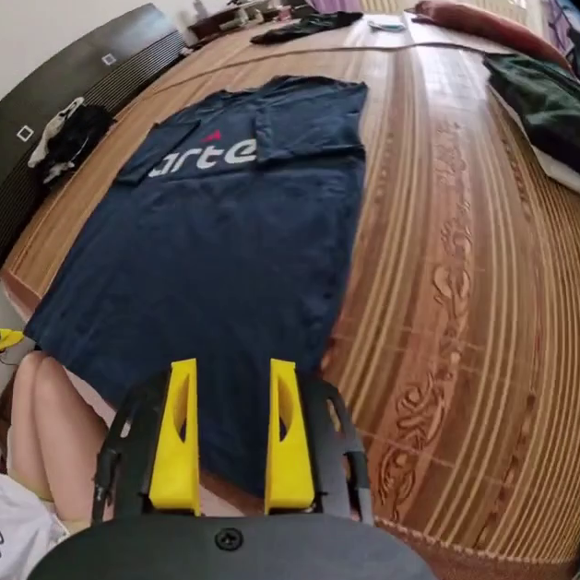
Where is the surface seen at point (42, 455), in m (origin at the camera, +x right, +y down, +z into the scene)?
(-0.509, 0.335, 0.296)

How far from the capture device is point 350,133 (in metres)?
0.441

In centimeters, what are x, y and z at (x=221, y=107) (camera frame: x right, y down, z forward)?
(-16.8, -54.3, 65.2)

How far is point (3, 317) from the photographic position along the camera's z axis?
93.1 centimetres

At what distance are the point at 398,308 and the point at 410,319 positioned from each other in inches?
0.69

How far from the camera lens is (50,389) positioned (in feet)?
1.201

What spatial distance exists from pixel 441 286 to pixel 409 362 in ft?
0.288

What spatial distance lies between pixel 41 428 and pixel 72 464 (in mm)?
113

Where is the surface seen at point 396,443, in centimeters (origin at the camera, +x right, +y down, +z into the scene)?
(10.3, 13.1, 19.9)

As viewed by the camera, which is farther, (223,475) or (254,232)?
(254,232)

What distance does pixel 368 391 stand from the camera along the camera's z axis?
0.236 m

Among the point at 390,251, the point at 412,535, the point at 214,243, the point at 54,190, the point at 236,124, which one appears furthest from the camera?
the point at 54,190

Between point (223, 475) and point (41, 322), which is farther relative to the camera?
point (41, 322)

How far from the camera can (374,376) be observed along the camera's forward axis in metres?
0.240

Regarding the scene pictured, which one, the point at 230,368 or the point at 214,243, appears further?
the point at 214,243

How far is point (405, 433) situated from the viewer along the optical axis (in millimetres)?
201

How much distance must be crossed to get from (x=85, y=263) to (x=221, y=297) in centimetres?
41.6

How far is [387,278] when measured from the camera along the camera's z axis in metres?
0.288

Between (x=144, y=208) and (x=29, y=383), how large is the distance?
499mm

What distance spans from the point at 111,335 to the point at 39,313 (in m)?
0.347

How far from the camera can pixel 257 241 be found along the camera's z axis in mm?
371

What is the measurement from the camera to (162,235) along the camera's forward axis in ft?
1.451

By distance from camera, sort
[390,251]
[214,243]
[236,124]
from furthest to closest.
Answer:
[236,124]
[214,243]
[390,251]
